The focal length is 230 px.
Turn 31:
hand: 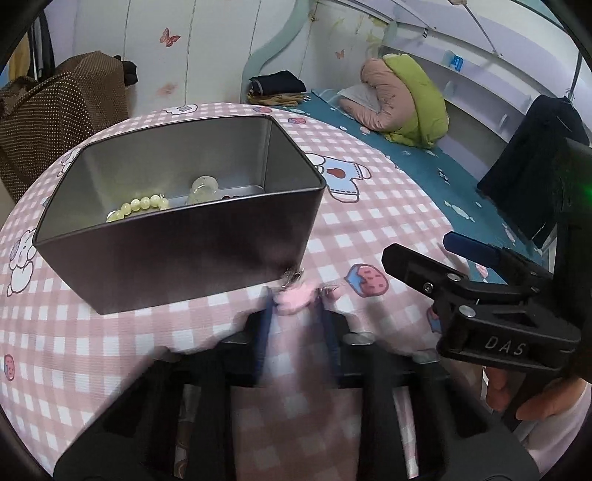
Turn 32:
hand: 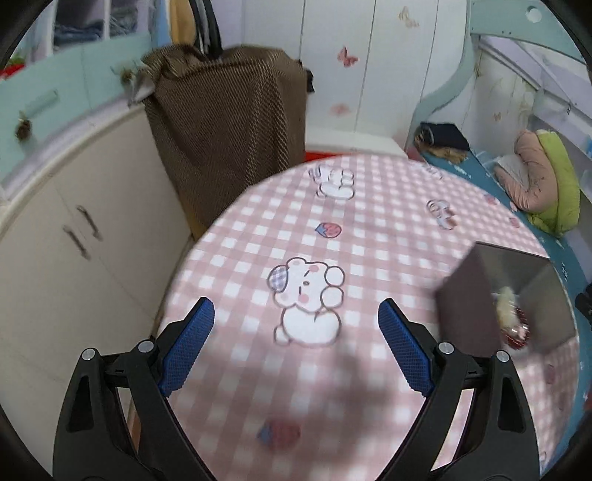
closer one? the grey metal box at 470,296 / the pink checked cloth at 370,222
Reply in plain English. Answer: It looks like the grey metal box is nearer.
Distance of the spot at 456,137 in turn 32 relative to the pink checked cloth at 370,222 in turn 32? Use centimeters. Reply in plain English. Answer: 130.0 centimeters or so.
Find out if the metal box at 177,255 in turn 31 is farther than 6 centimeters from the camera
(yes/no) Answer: Yes.
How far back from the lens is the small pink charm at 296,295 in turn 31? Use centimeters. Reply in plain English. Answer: The depth is 12.9 centimeters.
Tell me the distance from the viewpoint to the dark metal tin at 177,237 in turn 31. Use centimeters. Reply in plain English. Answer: Estimated at 8.2 centimeters.
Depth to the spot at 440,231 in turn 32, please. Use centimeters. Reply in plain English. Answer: Depth: 24.0 centimeters.
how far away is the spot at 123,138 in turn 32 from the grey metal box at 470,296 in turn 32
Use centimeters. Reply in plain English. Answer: It comes to 81.7 centimeters.
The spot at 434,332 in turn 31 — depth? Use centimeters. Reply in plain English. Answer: I'd say 12.8 centimeters.
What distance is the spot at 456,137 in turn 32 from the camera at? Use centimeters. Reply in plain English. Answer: Approximately 100.9 centimeters.
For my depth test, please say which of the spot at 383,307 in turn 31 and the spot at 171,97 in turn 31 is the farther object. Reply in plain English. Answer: The spot at 171,97 in turn 31 lies farther out.
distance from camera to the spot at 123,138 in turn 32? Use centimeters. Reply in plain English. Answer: The camera is 48.9 centimeters from the spot at 123,138 in turn 32.
